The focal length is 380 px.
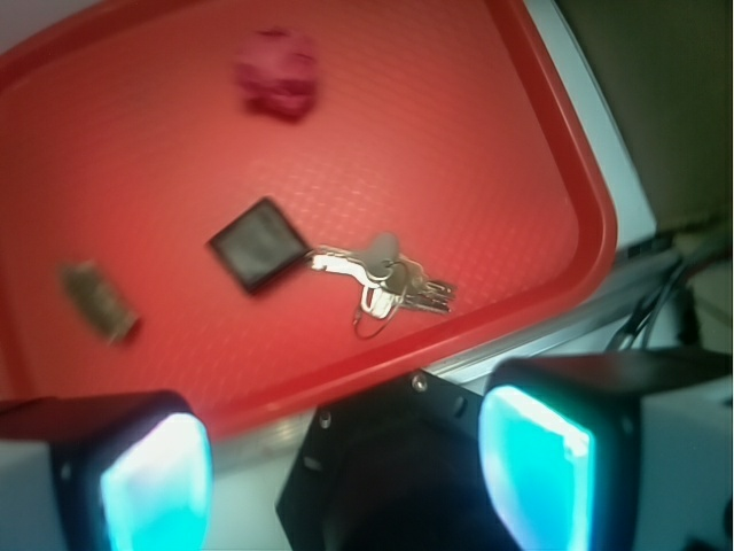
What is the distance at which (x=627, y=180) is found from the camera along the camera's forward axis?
10.01 inches

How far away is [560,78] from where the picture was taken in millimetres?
235

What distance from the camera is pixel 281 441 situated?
0.760 ft

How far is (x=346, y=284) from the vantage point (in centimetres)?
23.8

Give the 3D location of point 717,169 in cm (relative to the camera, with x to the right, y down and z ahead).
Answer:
(21.5, -6.5, 19.6)

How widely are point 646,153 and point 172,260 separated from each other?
1.063 ft

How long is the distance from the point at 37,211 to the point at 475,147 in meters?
0.295

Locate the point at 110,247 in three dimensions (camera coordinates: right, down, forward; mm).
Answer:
(-153, -22, 237)

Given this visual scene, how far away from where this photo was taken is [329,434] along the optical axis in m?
0.220

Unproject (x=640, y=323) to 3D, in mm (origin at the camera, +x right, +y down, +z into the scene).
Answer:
(193, 28, 239)

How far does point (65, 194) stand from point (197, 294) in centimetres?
11.4

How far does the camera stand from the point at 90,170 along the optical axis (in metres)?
0.240

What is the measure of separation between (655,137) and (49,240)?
1.328 ft

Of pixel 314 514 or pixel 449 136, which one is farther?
pixel 449 136

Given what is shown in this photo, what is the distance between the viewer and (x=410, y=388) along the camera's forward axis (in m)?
0.223

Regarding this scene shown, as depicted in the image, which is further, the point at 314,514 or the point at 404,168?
the point at 404,168

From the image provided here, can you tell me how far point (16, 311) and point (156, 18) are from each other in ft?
0.727

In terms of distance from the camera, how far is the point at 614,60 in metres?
0.237

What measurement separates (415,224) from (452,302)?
5.5 centimetres

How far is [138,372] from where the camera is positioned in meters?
0.233
